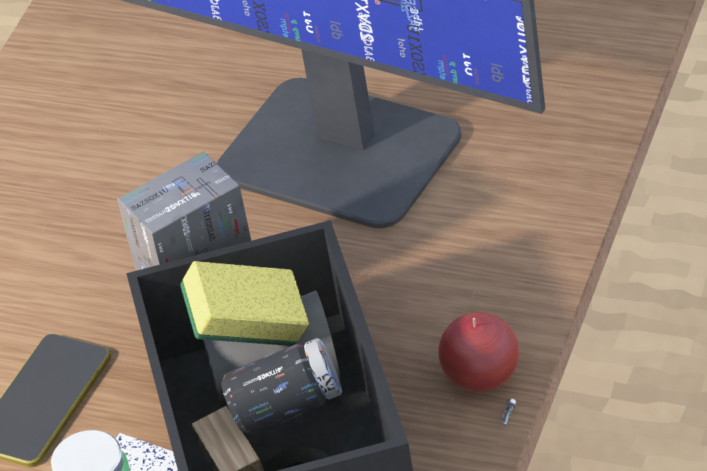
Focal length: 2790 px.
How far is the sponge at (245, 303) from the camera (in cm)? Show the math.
Physical size ≈ 11.1 cm
Opposite edges: (184, 299), (303, 308)
Size in pixels = √((303 - 184)² + (308 - 299)²) = 119 px
Distance from the camera = focal length · physical size / size in pixels = 2790 · 11.1 / 119 = 260.2 cm
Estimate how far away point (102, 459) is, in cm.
246.6
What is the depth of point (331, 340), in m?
2.596
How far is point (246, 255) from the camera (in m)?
2.646
